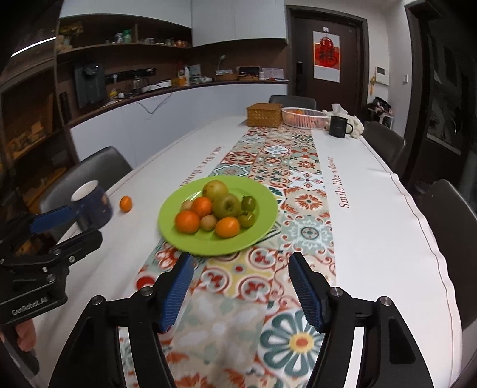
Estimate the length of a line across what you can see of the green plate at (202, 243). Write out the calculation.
Actual size ≈ 21.3 cm
Edges: (158, 218), (277, 213)
Size in pixels = √((277 − 158)² + (218 − 213)²) = 119 px
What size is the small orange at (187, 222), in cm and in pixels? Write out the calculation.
Actual size ≈ 4.1 cm
Edges: (174, 222), (199, 222)
Size in pixels = 199 − 174 = 25 px
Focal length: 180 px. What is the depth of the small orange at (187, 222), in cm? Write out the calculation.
Distance = focal length × actual size ÷ size in pixels = 180 × 4.1 ÷ 25 = 29.5 cm
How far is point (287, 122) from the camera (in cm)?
86.5
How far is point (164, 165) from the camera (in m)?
0.548
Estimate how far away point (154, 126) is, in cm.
117.5
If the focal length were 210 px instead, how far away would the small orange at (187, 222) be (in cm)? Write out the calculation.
Distance = focal length × actual size ÷ size in pixels = 210 × 4.1 ÷ 25 = 34.4 cm
